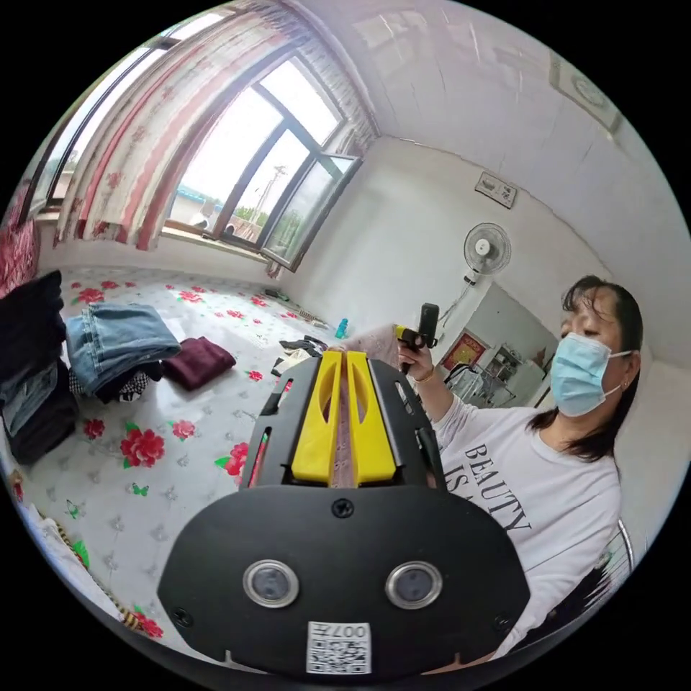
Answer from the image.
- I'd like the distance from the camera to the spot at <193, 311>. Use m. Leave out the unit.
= 1.39
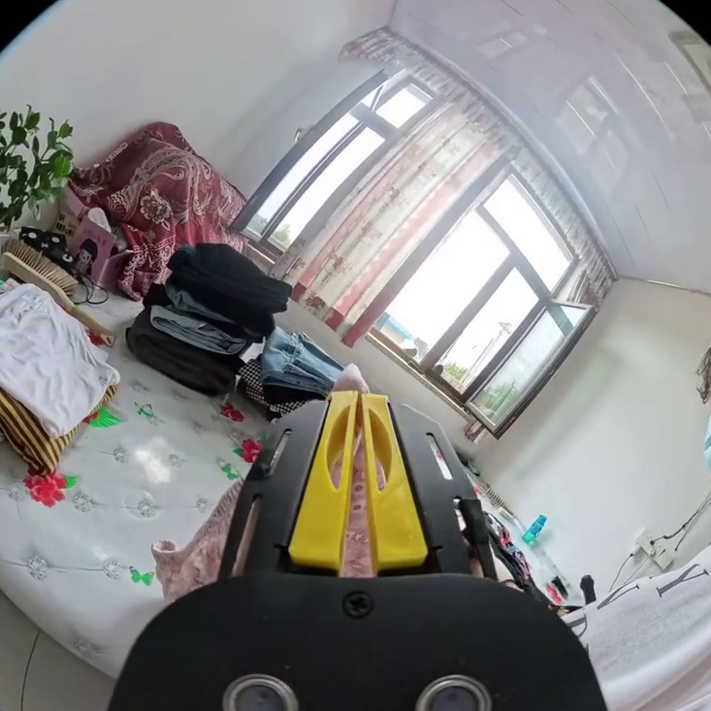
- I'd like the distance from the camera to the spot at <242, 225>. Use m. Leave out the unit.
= 1.79
